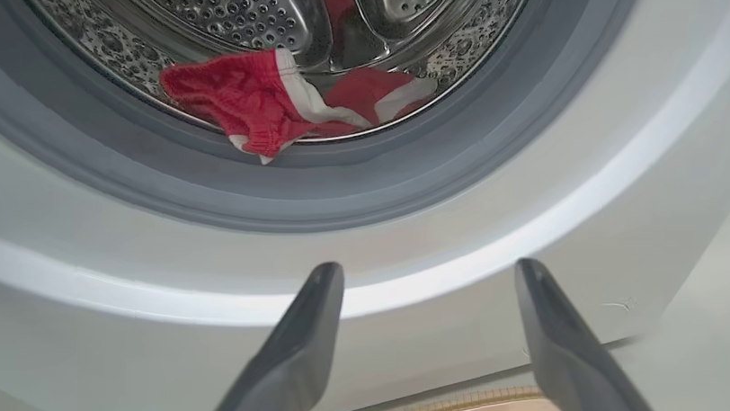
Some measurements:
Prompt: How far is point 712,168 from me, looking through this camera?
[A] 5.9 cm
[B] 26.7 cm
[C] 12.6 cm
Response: B

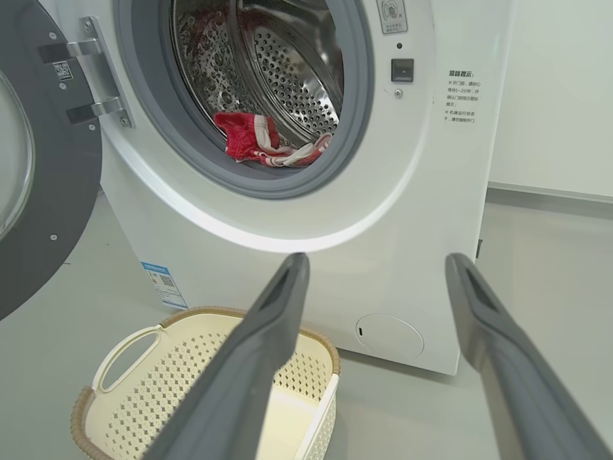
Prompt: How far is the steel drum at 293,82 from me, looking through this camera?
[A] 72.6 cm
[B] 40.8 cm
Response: A

